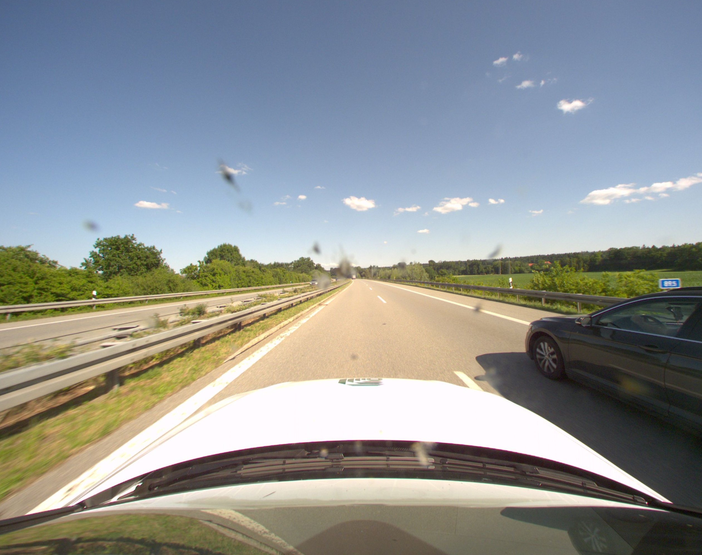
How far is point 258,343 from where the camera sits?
22.0ft

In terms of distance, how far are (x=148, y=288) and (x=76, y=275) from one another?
5502mm

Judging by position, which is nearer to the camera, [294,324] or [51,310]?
[294,324]

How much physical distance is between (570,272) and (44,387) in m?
20.6

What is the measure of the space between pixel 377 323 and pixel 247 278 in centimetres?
4183

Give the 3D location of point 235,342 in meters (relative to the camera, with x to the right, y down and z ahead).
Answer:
(-2.67, 1.50, 6.34)

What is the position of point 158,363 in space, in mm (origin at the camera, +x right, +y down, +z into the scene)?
(-3523, 1548, 5042)

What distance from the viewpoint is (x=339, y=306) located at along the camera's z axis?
14.9 m

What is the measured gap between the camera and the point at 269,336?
733 cm

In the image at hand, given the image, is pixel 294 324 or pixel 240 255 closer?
pixel 294 324

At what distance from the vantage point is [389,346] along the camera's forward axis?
592cm

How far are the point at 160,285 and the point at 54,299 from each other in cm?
874

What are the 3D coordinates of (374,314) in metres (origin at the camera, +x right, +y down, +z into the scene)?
(1.02, 1.51, 11.31)

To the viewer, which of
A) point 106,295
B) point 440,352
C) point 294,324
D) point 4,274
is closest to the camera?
point 440,352

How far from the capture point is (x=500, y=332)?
23.3 ft

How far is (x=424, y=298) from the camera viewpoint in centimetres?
1780

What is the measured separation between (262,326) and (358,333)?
2.89 metres

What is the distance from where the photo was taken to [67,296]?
1758 centimetres

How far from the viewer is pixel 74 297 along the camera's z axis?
1779cm

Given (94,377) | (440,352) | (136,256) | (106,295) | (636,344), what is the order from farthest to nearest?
(136,256) > (106,295) > (440,352) > (94,377) > (636,344)

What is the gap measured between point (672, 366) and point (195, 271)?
4271cm

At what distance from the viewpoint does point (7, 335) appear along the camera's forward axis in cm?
917
